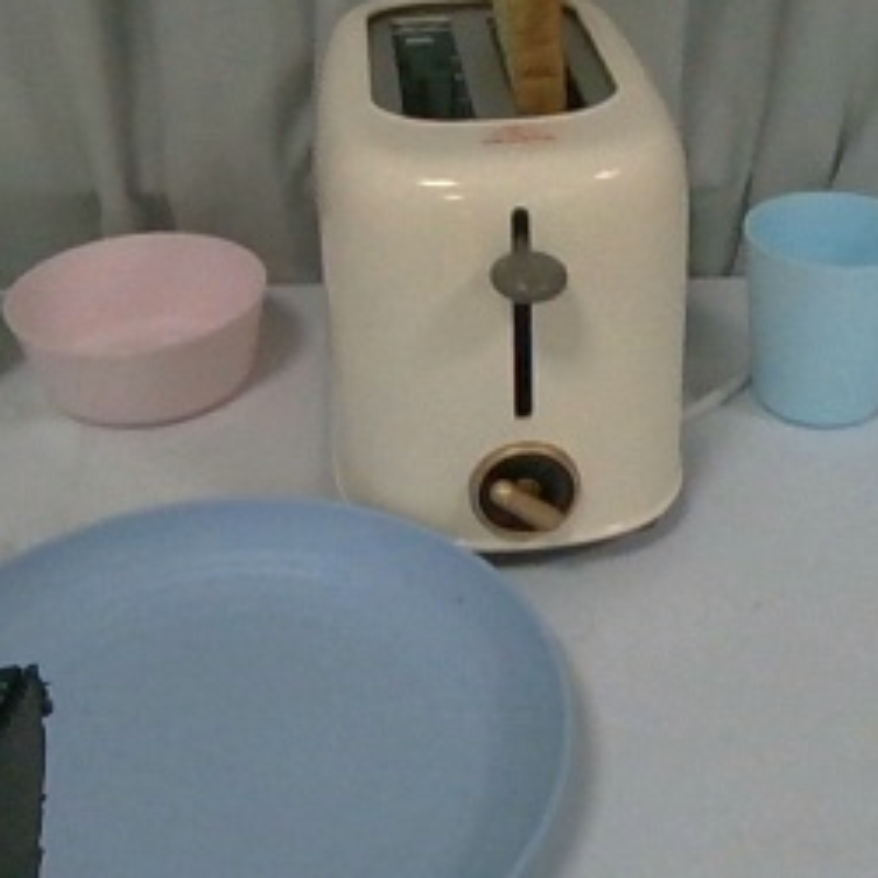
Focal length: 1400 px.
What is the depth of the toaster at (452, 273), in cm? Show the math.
Real size ≈ 12.4 cm
Opposite edges: (327, 279), (684, 262)
Size in the image = √((684 − 327)² + (279 − 262)²) = 357 px
Depth = focal length × real size ÷ size in the image = 1400 × 12.4 ÷ 357 = 48.6 cm
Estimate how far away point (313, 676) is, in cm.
47.2
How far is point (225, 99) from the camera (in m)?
0.65
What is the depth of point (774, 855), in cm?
40.8
